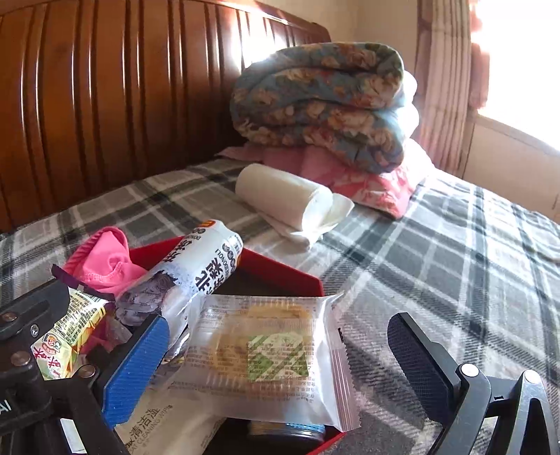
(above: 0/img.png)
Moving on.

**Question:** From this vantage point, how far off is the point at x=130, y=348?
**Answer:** Looks like 6.2 cm.

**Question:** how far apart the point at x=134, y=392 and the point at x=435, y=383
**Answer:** It comes to 10.7 cm.

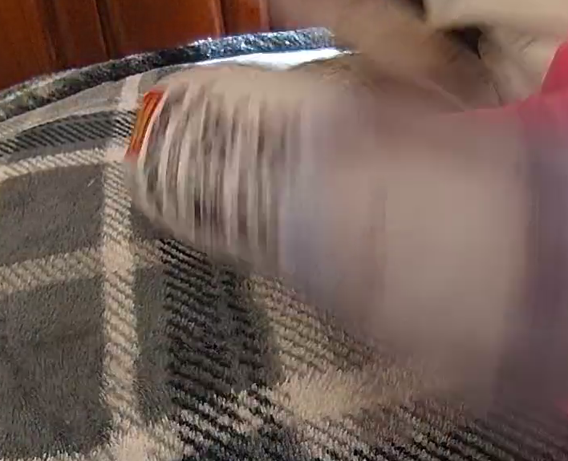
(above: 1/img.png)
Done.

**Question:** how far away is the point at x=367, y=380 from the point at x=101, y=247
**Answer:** They're about 10.6 cm apart.

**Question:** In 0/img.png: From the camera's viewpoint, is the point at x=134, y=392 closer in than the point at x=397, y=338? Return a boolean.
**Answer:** true

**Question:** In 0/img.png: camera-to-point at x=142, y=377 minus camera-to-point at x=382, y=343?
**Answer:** Around -12.2 cm, I think.

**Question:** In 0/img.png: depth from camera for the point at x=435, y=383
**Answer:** The depth is 4.9 cm.

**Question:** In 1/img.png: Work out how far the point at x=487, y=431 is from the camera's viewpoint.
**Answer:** Roughly 11.6 cm.

